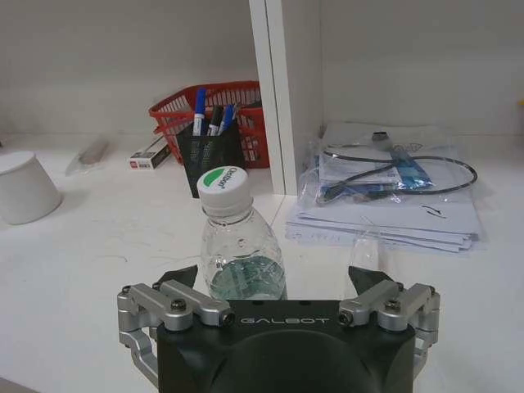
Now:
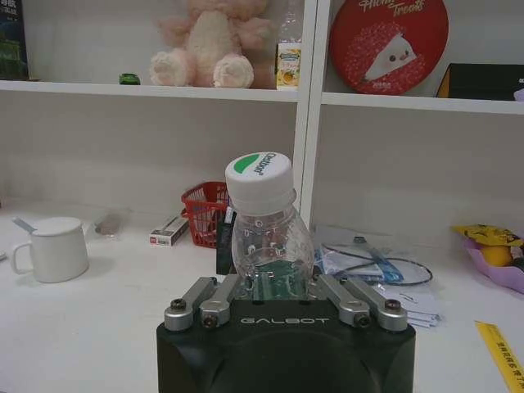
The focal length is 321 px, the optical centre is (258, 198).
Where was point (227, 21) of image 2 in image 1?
out of view
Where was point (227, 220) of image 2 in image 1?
[195, 132]
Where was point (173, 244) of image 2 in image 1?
[155, 166]
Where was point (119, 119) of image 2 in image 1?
[78, 24]
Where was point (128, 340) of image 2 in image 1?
[77, 286]
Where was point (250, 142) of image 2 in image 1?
[231, 24]
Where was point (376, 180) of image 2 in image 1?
[404, 50]
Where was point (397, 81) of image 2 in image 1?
out of view
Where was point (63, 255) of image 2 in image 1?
[21, 194]
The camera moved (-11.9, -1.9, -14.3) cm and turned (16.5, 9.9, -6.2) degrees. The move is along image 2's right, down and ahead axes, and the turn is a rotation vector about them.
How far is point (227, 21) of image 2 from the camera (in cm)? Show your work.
Same point in image 1: out of view, so can't triangulate
Depth ~ 64.9 cm
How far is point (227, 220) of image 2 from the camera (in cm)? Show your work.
Same point in image 1: (195, 132)
Lens distortion: small
Without the rotation = (195, 132) rotated by (-16.5, -9.9, 6.2) degrees = (139, 215)
Disparity in x = 139 - 227 = -88 px
Pixels from centre = 139 - 258 = -119 px
Depth = (focal length * move right - pixels from centre * move ahead) / disparity = (321 * (-11.9) - (-119) * (-14.3)) / (-88) = (-3819.9 - 1701.7) / (-88) = -5521.6 / (-88) = 62.7 cm
